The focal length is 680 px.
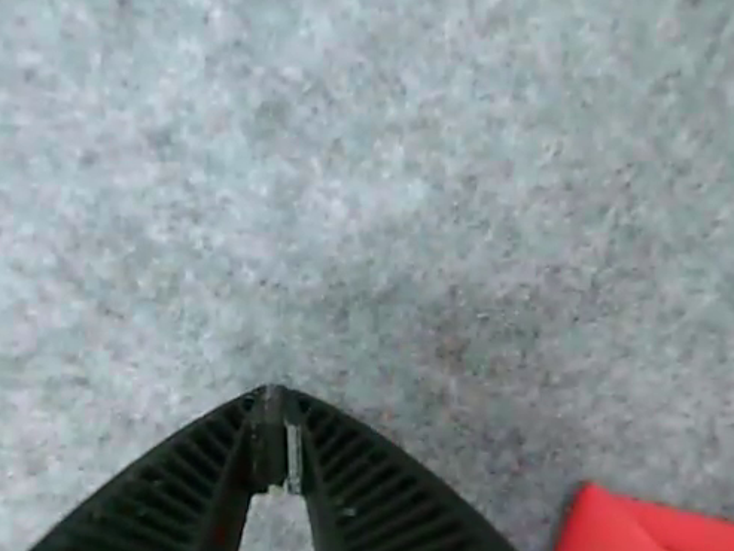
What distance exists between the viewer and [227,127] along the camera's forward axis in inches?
4.04

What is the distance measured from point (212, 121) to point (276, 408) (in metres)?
0.05

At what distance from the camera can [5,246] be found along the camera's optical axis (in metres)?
0.10

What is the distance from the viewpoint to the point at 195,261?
4.25 inches

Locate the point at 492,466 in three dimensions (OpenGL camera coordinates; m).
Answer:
(0.023, -0.035, -0.128)

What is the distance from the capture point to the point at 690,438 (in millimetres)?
131

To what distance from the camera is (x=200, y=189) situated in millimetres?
105

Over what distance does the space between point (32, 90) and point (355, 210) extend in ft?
0.17

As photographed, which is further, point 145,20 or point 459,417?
point 459,417

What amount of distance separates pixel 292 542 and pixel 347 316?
0.05 meters

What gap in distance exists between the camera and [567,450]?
0.13 meters

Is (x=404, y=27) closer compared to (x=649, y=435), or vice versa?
(x=404, y=27)

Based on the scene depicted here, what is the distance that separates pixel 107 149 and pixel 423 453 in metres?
0.08

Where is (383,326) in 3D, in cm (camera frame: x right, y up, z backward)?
(0.3, -0.9, -11.6)

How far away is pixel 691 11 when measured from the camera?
108 mm

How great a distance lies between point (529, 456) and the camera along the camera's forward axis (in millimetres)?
128

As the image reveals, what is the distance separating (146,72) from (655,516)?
115mm

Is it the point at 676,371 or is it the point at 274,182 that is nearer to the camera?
the point at 274,182

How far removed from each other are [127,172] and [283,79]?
0.03 metres

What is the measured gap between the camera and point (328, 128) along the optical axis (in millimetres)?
105

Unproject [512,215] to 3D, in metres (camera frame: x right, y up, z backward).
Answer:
(0.024, 0.010, -0.114)
